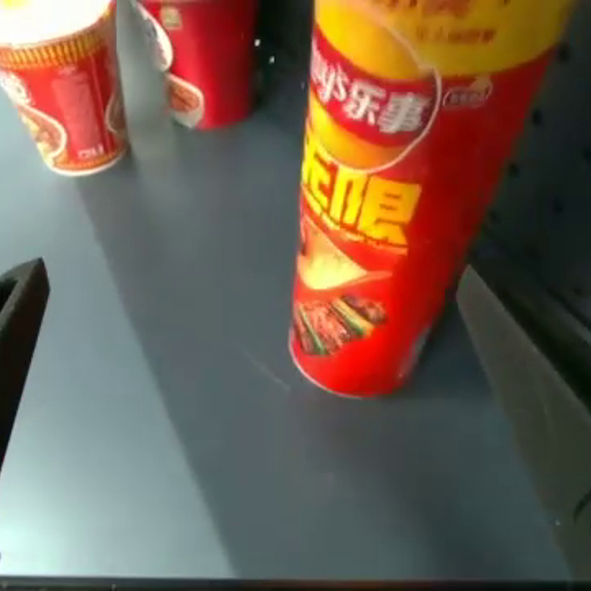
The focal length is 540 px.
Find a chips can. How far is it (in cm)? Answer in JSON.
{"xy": [427, 66], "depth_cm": 12.3}
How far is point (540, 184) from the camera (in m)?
0.219
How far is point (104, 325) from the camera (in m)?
0.297
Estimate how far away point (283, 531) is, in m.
0.221
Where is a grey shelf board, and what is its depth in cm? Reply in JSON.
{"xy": [194, 468], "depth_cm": 24.1}
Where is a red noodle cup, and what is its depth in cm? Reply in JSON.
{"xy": [197, 30], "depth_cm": 32.4}
